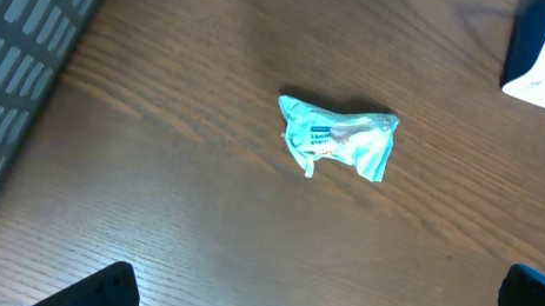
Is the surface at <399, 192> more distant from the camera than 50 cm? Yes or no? No.
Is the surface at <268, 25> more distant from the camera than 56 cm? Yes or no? No.
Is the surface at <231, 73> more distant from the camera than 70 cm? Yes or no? No.
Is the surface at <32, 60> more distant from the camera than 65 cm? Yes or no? No.
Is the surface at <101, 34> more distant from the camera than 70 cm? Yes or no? No.
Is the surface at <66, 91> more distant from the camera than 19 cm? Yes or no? Yes.
